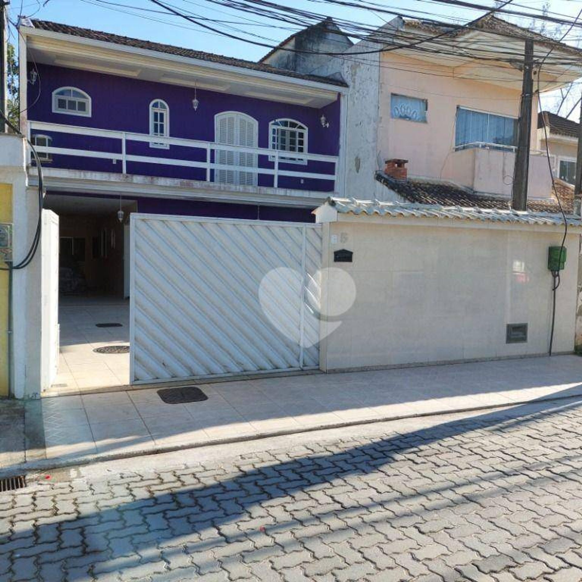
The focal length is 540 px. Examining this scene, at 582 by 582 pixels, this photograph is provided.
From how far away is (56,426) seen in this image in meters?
5.44

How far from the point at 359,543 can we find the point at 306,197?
1272 centimetres

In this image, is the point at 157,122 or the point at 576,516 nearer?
the point at 576,516

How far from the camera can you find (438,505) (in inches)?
155

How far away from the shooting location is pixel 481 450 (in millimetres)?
5152

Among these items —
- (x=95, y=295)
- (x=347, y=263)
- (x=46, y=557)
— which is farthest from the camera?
(x=95, y=295)

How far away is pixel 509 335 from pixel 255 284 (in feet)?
15.9

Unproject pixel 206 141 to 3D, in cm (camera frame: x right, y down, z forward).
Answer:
(-252, -447, 1598)

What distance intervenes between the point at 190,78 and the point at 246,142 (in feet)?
8.14

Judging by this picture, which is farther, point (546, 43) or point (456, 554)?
point (546, 43)

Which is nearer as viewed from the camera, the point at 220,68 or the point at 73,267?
the point at 220,68

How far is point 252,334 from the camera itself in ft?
24.8

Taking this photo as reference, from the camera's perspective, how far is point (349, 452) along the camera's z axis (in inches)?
199

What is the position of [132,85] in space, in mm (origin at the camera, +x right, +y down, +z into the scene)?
(-4447, -5772, 15016)

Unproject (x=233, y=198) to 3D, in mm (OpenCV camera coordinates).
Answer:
(-1590, -2556, 14836)

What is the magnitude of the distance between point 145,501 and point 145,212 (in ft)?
40.5

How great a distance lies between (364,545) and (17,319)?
4.66 m

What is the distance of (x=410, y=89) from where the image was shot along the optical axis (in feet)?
52.5

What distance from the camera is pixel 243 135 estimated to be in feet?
54.3

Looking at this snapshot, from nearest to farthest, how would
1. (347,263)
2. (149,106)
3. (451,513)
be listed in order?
(451,513), (347,263), (149,106)

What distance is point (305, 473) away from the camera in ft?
14.8

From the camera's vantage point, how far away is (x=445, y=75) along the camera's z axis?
1648 cm

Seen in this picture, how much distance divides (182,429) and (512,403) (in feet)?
13.7
